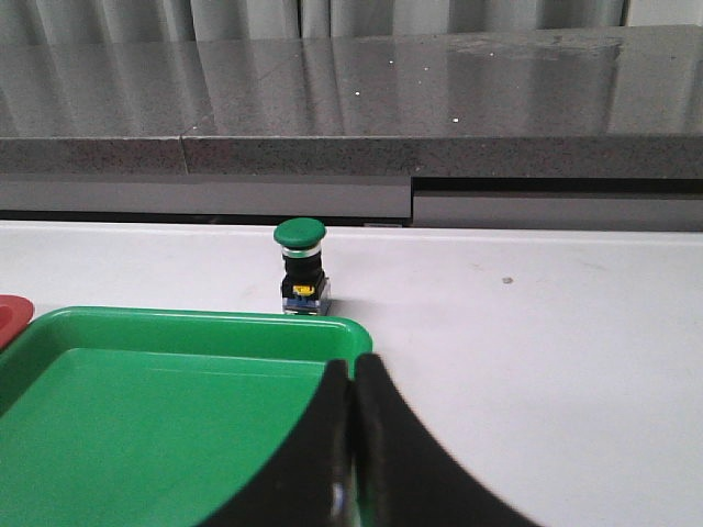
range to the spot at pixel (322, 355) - 0.378 m
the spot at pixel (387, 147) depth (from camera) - 0.501 m
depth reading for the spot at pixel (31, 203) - 0.609 m
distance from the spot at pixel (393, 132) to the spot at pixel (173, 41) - 0.734 m
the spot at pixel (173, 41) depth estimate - 1.062 m
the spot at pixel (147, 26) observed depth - 1.115 m
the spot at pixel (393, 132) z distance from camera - 0.512 m
